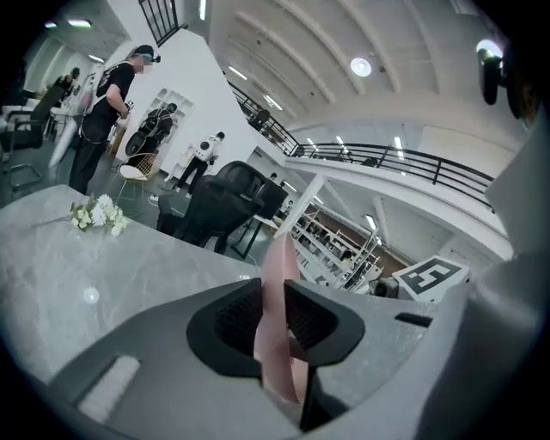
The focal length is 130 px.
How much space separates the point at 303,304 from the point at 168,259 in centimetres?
49.1

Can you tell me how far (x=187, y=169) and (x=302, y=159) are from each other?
3.602 m

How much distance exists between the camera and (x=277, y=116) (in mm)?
4904

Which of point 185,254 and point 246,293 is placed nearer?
point 246,293

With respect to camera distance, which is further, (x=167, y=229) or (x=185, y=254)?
(x=167, y=229)

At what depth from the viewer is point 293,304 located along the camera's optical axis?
0.087m

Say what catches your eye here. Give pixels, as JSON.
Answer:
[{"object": "thin pink plate", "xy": [279, 266]}]

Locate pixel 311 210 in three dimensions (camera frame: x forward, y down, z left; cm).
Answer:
(414.7, -22.7, -124.8)

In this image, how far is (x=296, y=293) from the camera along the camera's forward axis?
0.085m

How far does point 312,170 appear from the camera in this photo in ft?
12.812

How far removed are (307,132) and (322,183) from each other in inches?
125.28

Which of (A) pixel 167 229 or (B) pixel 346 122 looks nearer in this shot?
(A) pixel 167 229

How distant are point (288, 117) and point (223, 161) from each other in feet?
13.779

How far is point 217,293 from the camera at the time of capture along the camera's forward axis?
2.83 inches

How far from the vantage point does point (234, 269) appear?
0.554 meters

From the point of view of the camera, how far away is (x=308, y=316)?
0.071 m

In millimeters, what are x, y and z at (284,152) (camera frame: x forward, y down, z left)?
(5233, -2781, -493)

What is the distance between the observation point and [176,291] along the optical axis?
0.970 feet
